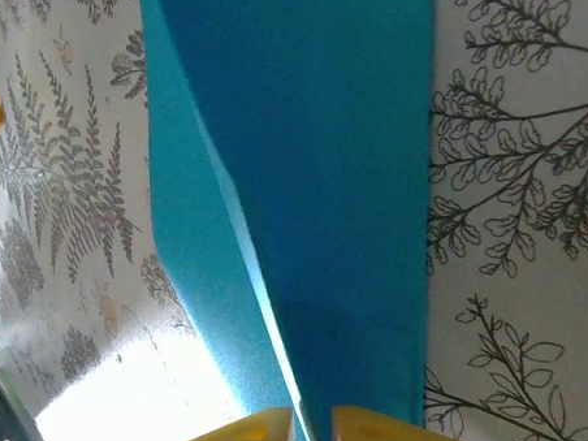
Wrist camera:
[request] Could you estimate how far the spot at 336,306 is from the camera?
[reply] Maybe 11.0 centimetres.
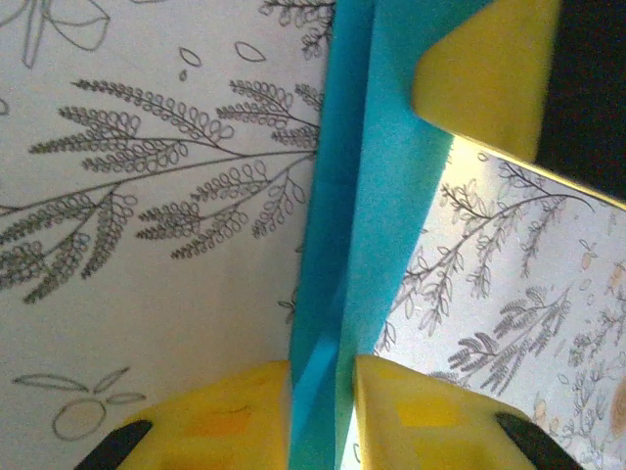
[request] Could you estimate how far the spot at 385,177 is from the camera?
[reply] Maybe 10.3 centimetres.
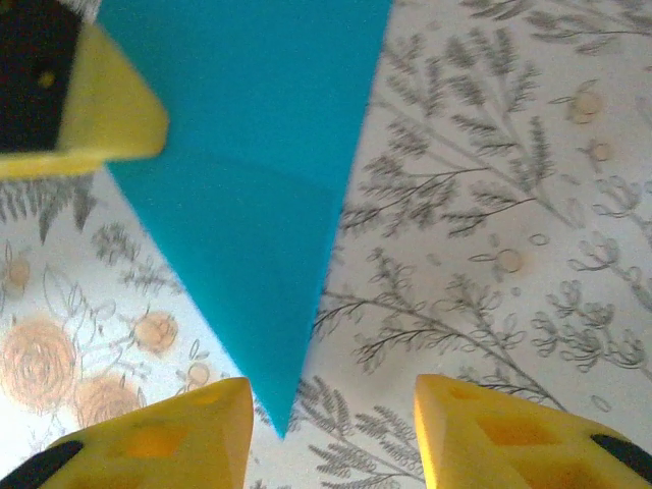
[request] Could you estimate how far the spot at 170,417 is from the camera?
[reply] Maybe 7.2 centimetres.
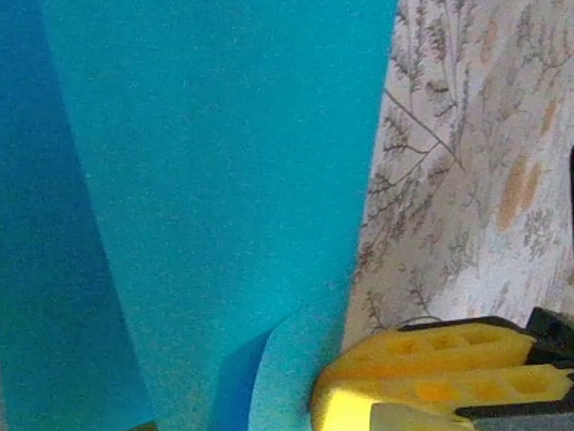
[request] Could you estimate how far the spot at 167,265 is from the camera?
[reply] Maybe 9.4 centimetres.
